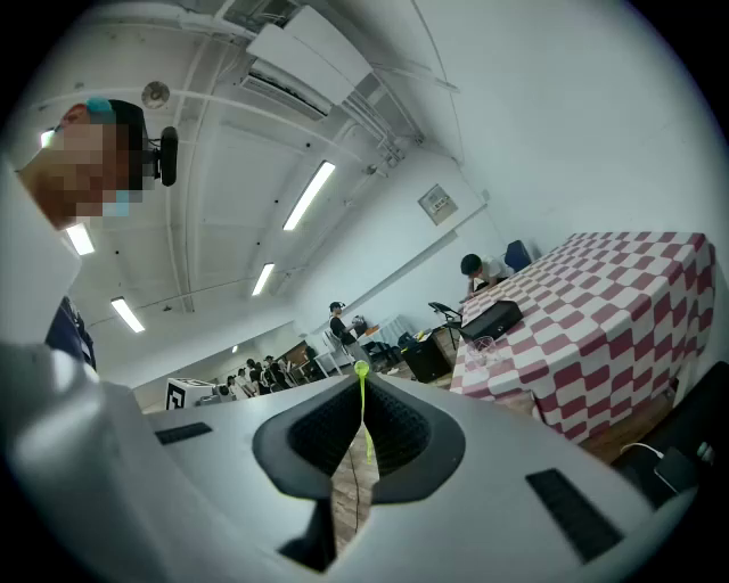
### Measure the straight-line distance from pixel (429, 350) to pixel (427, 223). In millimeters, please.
roughly 2052 mm

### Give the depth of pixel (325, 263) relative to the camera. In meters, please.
Looks like 4.158 m.

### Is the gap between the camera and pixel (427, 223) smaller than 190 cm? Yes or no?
no

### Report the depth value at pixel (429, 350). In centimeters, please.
Around 181.0 cm.

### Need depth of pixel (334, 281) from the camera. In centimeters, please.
About 416.4 cm.

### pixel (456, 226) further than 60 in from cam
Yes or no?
yes

